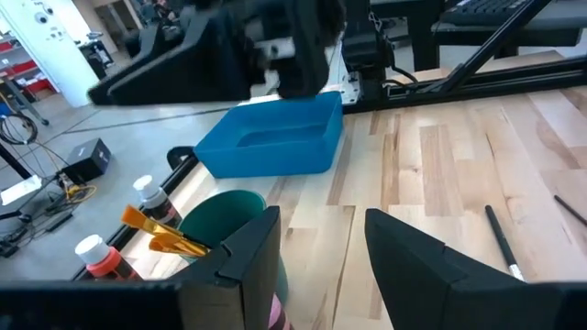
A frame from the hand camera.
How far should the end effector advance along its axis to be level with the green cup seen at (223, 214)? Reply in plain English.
The remaining forward travel before the fingers are even with the green cup seen at (223, 214) is 167 millimeters.
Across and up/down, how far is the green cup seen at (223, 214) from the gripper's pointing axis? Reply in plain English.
The in-plane displacement from the gripper axis to the green cup seen at (223, 214) amounts to 84 millimeters to the left and 90 millimeters down.
